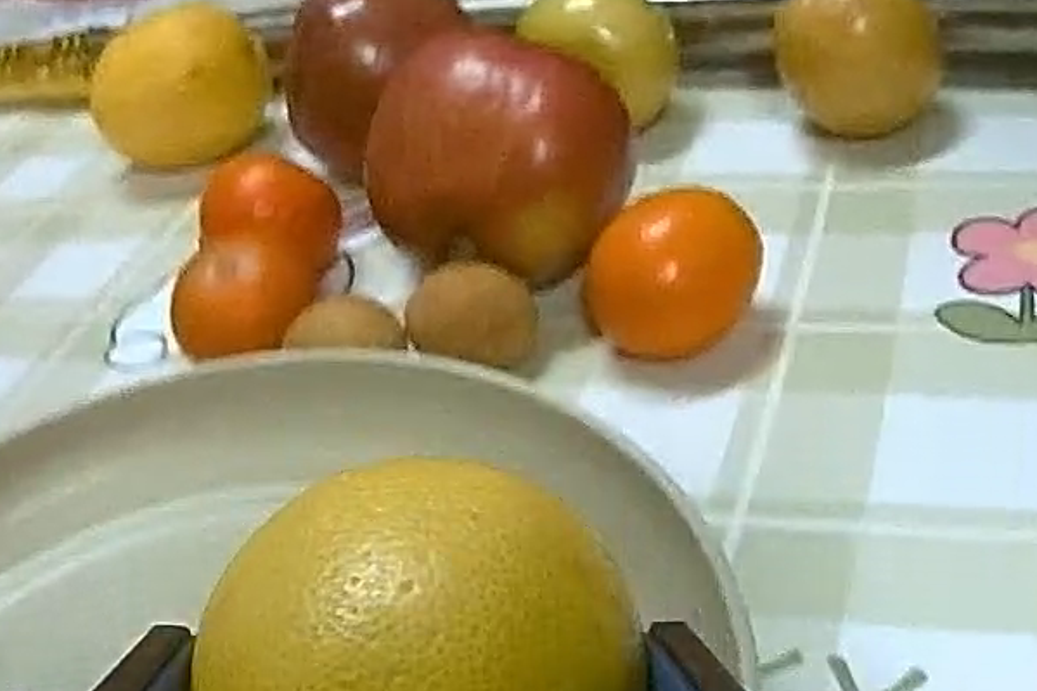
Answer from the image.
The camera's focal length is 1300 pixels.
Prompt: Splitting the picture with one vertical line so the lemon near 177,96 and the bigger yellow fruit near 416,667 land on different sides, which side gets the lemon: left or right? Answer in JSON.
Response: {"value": "left"}

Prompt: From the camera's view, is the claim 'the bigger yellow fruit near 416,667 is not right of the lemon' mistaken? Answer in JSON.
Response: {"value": "yes"}

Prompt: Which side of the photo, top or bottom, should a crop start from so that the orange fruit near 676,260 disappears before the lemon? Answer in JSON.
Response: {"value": "bottom"}

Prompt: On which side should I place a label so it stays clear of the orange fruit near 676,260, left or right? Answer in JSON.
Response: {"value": "left"}

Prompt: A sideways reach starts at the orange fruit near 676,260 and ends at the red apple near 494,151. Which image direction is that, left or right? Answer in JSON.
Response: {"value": "left"}

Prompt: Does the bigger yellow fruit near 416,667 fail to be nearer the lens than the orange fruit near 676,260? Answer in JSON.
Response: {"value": "no"}

